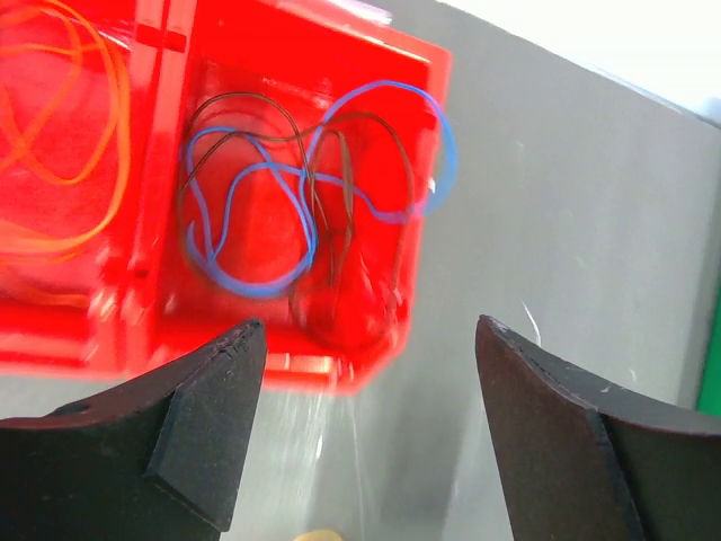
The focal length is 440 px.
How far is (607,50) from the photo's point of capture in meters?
0.34

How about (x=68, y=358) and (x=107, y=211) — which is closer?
(x=68, y=358)

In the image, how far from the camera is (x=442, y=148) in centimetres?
30.3

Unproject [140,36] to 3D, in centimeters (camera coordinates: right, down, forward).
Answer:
(-8.7, -9.0, 16.6)

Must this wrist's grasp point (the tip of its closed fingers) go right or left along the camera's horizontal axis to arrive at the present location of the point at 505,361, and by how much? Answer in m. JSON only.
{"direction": "right", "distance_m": 0.035}

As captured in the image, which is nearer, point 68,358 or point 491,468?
point 68,358

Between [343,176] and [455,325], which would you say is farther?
[455,325]

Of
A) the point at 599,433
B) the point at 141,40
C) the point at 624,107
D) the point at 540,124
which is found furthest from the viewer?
the point at 624,107

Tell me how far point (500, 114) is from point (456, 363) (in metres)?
0.18

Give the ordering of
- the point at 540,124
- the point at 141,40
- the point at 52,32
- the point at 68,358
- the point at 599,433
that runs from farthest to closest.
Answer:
the point at 540,124 > the point at 52,32 > the point at 68,358 > the point at 141,40 > the point at 599,433

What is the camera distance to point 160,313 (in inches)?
9.21

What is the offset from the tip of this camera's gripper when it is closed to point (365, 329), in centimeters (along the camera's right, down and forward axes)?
(-0.1, 1.1, 8.1)

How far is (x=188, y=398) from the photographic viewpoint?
8.8 cm

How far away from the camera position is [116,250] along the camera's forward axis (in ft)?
0.56

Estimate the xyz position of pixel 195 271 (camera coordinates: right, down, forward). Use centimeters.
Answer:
(-9.8, 0.0, 25.1)

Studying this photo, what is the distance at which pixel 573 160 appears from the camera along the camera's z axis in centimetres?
34.3

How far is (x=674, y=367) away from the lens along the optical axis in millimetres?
400

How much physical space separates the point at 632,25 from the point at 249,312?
0.35 m

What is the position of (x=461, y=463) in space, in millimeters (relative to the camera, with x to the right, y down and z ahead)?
(71, 144, 329)

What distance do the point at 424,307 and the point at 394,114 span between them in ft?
0.45

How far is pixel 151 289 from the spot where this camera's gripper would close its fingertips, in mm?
94

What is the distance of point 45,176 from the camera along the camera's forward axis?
0.725 ft

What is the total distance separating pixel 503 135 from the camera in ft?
1.05

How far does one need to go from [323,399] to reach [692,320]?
0.35 m

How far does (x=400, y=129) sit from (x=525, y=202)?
152 millimetres

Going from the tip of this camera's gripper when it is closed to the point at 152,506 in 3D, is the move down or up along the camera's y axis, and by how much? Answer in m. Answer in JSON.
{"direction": "down", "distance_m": 0.021}

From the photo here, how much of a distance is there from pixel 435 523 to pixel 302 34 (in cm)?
33.1
